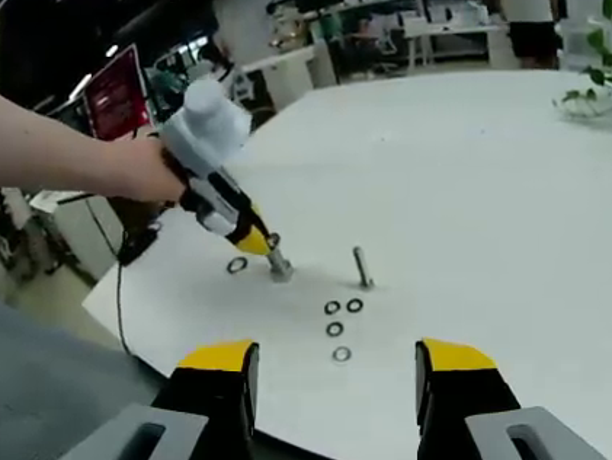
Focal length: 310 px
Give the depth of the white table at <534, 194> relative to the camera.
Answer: ~35.2 centimetres
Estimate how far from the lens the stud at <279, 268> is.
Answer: ~39.0 centimetres
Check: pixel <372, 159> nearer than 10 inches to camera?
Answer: no
